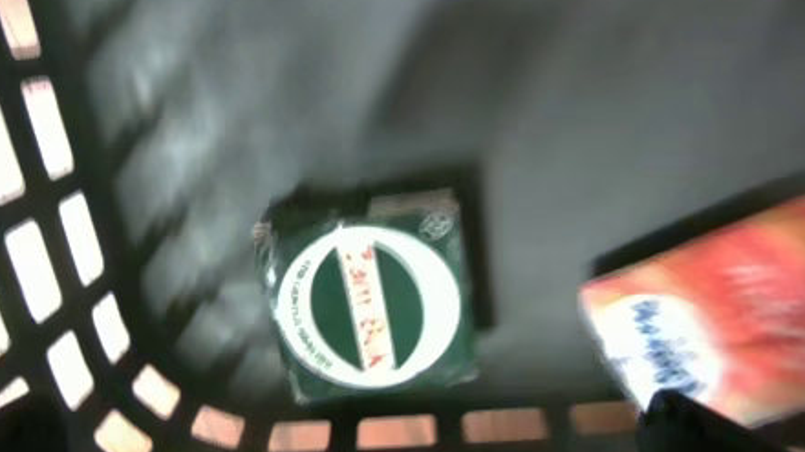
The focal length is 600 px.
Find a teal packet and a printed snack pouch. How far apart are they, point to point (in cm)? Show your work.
Teal packet: at (364, 269), depth ≈ 18.0 cm
Printed snack pouch: at (763, 321), depth ≈ 16.0 cm
Offset across the image ≈ 10.9 cm
Depth offset = 18.0 - 16.0 = 2.0 cm
Straight-line distance = sqrt(offset across the image^2 + depth offset^2) = sqrt(10.9^2 + 2.0^2) = 11.1 cm
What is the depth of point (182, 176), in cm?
20.0
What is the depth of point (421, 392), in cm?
21.0
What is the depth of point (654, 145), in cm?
18.5
